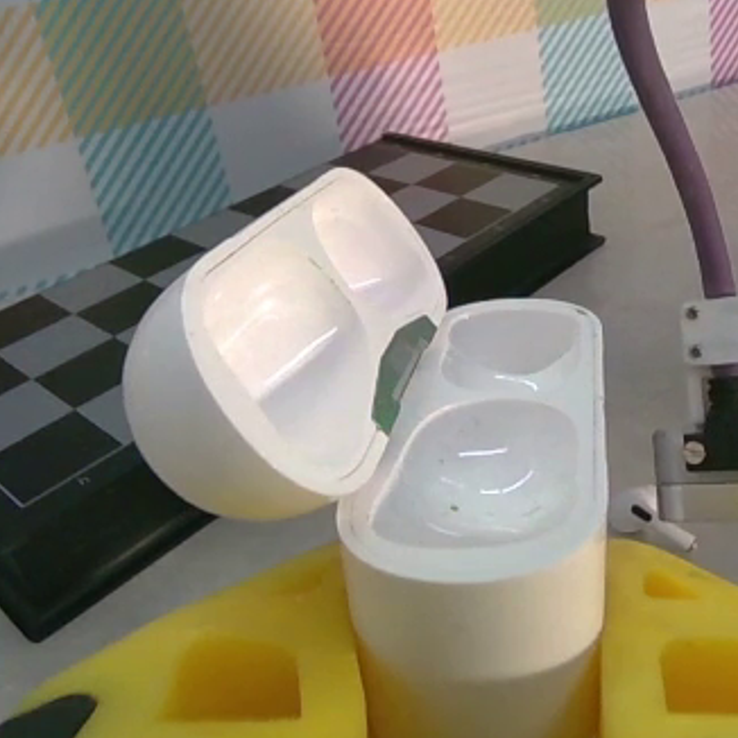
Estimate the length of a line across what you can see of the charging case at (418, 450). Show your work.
Actual span ≈ 4.4 cm
Edge pixels: (243, 232), (594, 668)
Span in pixels = √((594 - 243)² + (668 - 232)²) = 560 px
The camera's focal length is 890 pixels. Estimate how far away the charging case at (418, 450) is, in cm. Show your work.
Distance = focal length × actual span / span in pixels = 890 × 4.4 / 560 = 7.0 cm
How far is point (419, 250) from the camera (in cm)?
11.0
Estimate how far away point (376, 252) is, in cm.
10.0
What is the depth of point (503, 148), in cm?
72.9
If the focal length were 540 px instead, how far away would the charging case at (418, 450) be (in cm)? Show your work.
Distance = focal length × actual span / span in pixels = 540 × 4.4 / 560 = 4.2 cm
